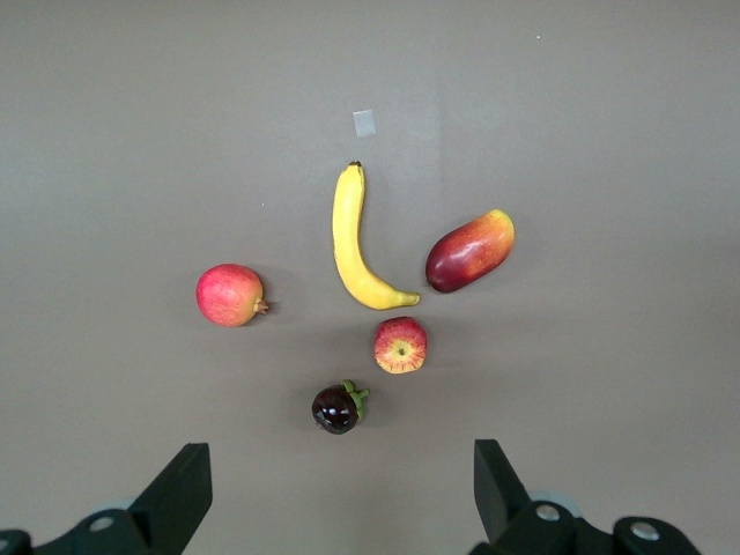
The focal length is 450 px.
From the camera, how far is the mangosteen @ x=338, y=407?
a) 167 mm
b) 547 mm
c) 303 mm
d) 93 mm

b

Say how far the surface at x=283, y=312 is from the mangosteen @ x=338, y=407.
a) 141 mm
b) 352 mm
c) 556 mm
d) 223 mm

a

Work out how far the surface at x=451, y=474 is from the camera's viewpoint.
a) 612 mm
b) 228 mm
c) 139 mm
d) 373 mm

a

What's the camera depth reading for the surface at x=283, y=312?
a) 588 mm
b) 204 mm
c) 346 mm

a

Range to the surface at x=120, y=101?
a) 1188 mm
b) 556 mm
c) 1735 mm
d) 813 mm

b

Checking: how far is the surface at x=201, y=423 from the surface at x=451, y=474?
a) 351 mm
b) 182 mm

a

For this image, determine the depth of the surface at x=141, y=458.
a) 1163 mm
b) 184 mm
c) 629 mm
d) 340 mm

c

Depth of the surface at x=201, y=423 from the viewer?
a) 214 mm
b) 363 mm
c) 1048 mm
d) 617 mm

d

